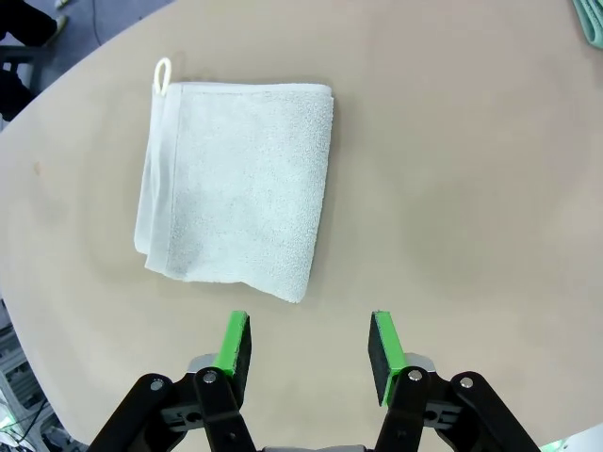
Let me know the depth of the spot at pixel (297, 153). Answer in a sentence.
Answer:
The z-distance from the camera to the spot at pixel (297, 153) is 28.4cm.
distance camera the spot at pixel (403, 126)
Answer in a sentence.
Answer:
The distance from the camera to the spot at pixel (403, 126) is 26.4cm.
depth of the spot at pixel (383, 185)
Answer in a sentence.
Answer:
Relative to the camera, the spot at pixel (383, 185) sits at a depth of 27.9cm.
